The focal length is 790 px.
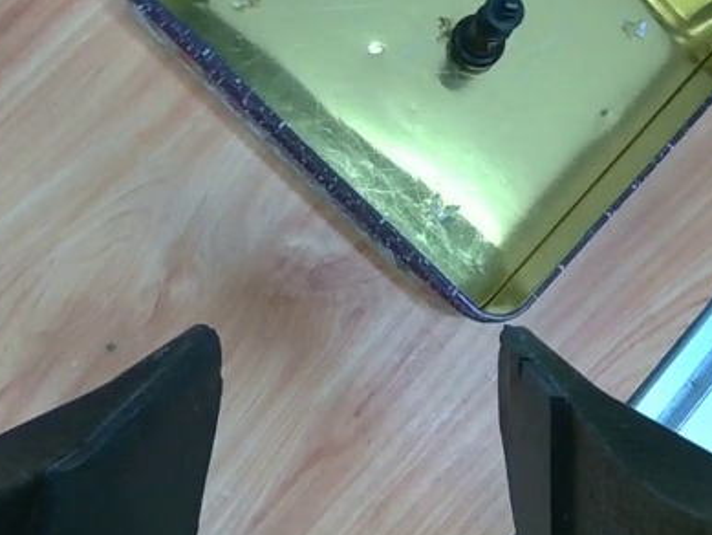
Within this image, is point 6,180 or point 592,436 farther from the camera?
point 6,180

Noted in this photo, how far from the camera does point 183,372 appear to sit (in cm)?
12.1

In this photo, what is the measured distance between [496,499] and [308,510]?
0.07 metres

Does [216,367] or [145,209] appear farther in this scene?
[145,209]

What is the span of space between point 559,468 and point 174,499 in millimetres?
56

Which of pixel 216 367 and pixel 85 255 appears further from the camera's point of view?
pixel 85 255

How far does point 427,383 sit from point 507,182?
7.9 cm

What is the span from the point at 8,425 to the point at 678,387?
24.0 centimetres

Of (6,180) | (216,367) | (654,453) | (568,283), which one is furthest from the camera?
(568,283)

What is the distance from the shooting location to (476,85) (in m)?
0.28

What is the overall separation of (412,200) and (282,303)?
59mm

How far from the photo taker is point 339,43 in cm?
28.0

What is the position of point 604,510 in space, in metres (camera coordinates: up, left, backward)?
(-0.024, -0.025, -0.077)

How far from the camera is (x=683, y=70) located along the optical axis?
293mm

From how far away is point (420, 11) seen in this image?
0.931 ft

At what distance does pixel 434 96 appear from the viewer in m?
0.28

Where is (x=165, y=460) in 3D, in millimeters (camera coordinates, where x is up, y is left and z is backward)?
(-27, 27, -113)

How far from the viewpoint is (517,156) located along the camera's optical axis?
0.939 feet

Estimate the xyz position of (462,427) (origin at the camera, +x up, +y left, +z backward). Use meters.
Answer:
(-0.057, -0.039, -0.284)

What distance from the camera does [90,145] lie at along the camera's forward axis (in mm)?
274

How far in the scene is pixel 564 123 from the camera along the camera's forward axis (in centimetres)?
28.8

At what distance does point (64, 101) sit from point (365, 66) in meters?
0.10

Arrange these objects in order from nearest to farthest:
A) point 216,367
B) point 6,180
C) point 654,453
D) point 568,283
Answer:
point 654,453
point 216,367
point 6,180
point 568,283
